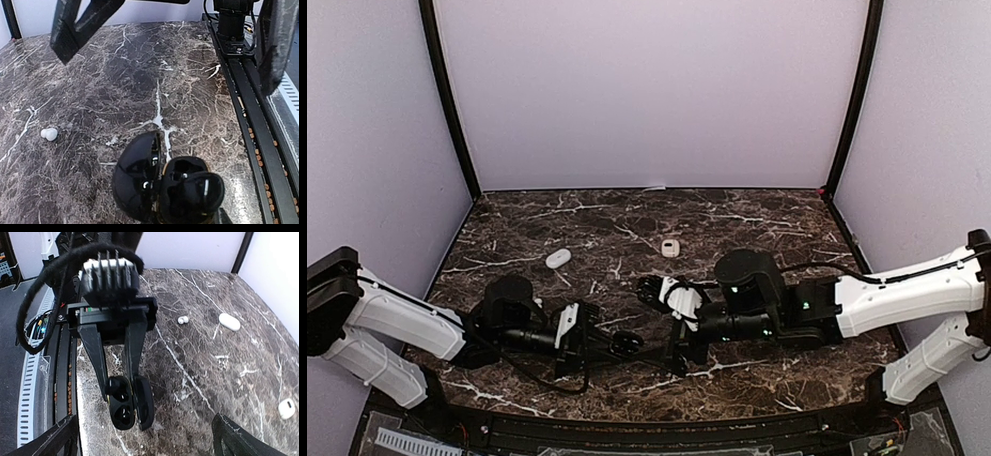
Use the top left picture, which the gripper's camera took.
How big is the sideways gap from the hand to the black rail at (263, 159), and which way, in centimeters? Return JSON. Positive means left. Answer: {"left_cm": -9.7}
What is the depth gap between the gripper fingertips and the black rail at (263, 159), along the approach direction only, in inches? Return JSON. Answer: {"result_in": 5.4}
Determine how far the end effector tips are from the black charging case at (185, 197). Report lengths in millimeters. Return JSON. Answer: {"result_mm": 36}
